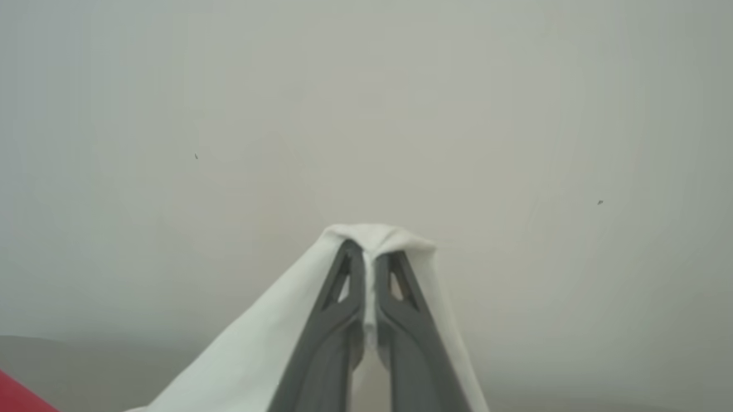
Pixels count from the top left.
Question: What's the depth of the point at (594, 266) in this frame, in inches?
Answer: Approximately 21.5 inches.

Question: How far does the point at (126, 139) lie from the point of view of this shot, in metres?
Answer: It's roughly 0.645 metres from the lens.

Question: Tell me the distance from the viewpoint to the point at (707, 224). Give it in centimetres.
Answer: I'd say 50.1 centimetres.

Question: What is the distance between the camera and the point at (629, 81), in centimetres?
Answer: It's 48.0 centimetres away.

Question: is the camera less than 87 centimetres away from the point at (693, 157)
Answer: Yes.

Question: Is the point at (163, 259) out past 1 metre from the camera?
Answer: No.

